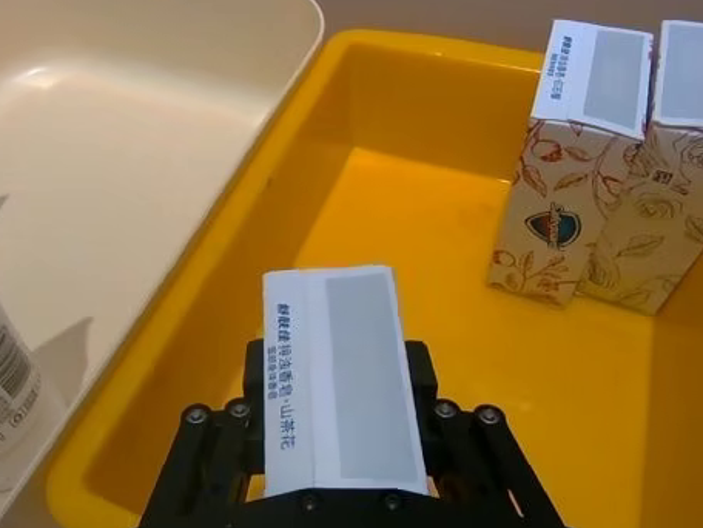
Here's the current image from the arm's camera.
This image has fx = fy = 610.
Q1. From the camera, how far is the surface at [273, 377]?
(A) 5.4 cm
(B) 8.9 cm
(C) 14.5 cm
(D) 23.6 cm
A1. (C) 14.5 cm

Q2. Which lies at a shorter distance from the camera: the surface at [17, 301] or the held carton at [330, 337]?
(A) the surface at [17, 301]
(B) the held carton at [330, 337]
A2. (B) the held carton at [330, 337]

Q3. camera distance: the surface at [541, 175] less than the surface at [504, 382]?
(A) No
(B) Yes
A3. (B) Yes

